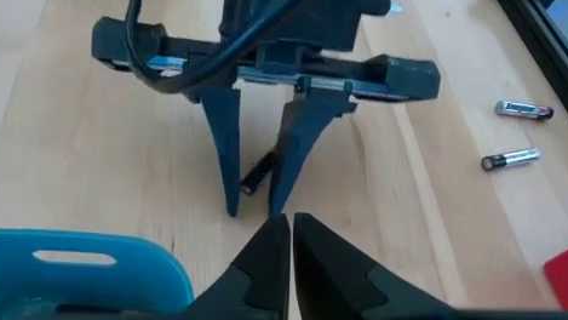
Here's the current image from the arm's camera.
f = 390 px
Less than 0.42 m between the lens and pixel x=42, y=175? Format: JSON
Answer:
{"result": true}
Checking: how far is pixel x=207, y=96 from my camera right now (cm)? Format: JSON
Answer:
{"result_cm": 20.0}
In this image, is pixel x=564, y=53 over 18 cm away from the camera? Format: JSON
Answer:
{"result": true}
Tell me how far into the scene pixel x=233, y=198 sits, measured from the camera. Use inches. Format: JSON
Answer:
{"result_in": 8.8}
